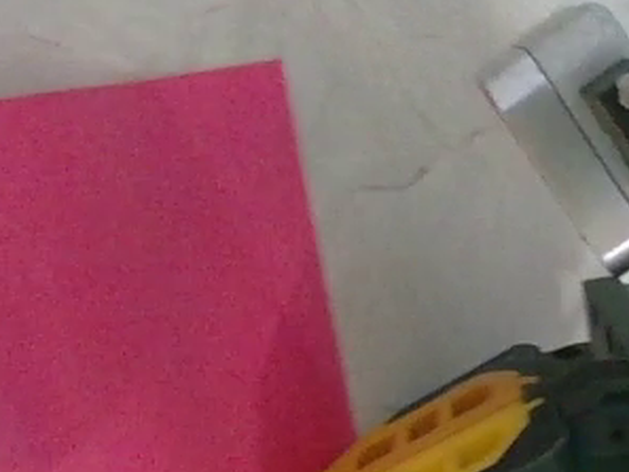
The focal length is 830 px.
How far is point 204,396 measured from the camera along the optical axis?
162 mm

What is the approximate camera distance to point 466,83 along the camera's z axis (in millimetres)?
212

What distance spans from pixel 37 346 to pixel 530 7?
0.520ft

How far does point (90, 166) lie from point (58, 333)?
29mm

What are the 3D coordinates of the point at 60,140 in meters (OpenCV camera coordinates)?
(-0.041, -0.015, 0.144)

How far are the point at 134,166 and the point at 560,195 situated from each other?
0.074 metres

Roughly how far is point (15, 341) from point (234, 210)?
48 mm

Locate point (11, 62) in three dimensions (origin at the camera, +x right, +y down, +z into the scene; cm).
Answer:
(-4.7, -2.7, 13.9)

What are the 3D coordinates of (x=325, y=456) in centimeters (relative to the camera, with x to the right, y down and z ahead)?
(0.2, 4.9, 18.2)

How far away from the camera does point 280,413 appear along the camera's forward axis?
0.174m

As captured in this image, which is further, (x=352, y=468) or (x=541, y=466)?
(x=352, y=468)

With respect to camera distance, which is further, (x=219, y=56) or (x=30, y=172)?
(x=219, y=56)

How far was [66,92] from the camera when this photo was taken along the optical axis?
14.5 cm

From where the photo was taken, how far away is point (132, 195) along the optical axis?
0.153m

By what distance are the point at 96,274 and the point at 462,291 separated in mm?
100

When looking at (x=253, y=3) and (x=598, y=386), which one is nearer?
(x=598, y=386)

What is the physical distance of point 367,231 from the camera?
190mm

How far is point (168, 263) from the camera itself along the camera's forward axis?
15.7 cm

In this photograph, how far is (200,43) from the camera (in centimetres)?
16.2

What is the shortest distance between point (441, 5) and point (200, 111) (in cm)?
7.5

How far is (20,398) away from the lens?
140mm
